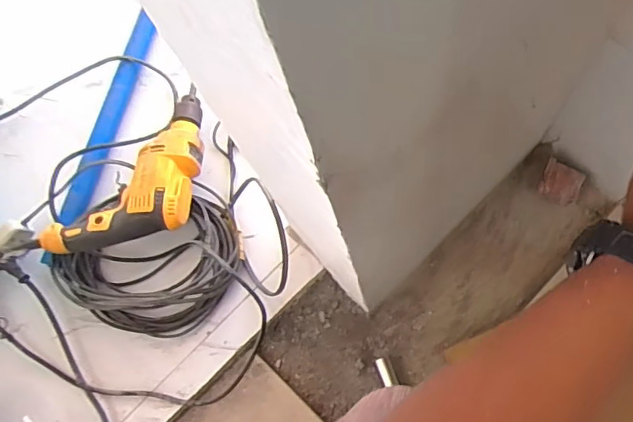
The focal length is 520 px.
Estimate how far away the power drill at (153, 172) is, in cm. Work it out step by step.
Edges: (40, 249), (198, 98)
True span ~ 31.0 cm
Span in pixels = sqrt((198 - 40)**2 + (249 - 98)**2) = 219 px
Depth = focal length * true span / span in pixels = 520 * 31.0 / 219 = 73.6 cm
